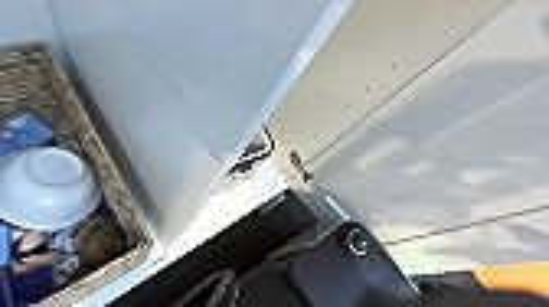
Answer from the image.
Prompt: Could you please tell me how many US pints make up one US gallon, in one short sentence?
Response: One US gallon is 8 US pints.

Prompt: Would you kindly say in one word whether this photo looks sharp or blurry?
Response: Blurry

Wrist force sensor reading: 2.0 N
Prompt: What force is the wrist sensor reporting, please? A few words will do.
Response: 2.0 N

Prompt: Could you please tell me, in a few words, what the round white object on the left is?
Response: A white bowl

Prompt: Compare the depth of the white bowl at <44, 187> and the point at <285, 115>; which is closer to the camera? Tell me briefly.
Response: Closer: the white bowl at <44, 187>

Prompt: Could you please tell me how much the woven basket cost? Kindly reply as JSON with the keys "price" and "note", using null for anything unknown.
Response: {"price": null, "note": "I can't tell the price from a photo."}

